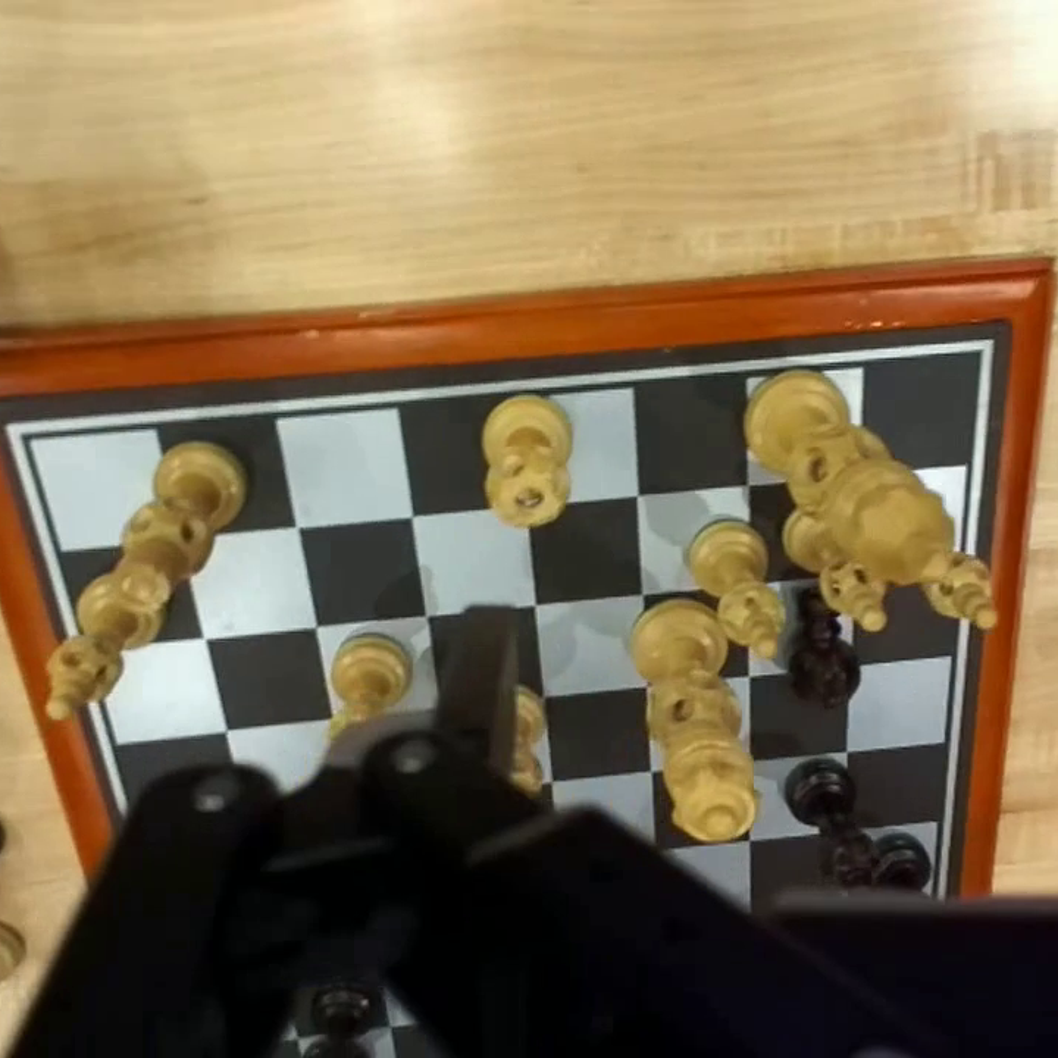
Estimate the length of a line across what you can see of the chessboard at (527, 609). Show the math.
Physical size ≈ 37.0 cm
Opposite edges: (14, 646), (1017, 575)
Apparent size = √((1017 - 14)² + (646 - 575)²) = 1006 px
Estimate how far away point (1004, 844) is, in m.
0.487
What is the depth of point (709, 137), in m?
0.354
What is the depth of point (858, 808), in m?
0.447
